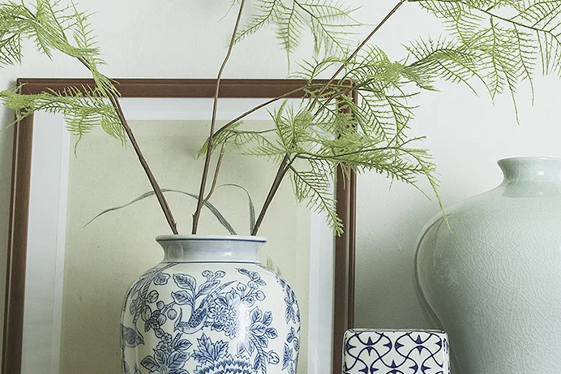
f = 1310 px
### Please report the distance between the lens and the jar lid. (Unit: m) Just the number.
1.48

